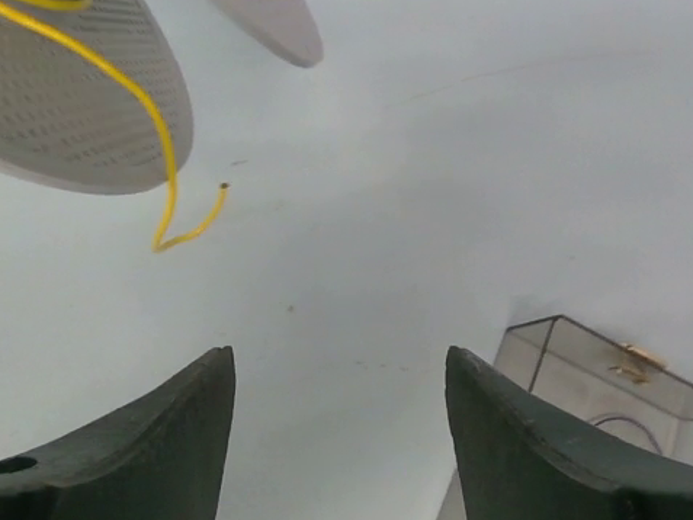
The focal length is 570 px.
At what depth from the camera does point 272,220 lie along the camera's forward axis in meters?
0.38

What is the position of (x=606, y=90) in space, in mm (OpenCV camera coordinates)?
(213, -138, 472)

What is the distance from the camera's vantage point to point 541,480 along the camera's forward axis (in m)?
0.08

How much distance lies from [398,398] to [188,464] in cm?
28.2

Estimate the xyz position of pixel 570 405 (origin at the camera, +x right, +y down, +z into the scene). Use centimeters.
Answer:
(16.0, 10.5, 40.0)

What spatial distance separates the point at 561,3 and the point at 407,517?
422 millimetres

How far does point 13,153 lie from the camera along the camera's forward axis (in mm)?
134

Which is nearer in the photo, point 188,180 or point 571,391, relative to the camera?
point 188,180

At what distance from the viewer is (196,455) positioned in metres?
0.11

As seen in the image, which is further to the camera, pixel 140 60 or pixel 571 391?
pixel 571 391

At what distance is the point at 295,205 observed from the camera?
387 mm

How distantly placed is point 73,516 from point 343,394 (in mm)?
312

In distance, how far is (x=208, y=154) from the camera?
0.38 meters

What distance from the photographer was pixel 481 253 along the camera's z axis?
412mm

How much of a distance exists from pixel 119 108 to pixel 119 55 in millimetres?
24

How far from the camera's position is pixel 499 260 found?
1.358 feet

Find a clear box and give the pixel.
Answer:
(628,392)

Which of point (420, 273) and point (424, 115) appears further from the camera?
point (424, 115)
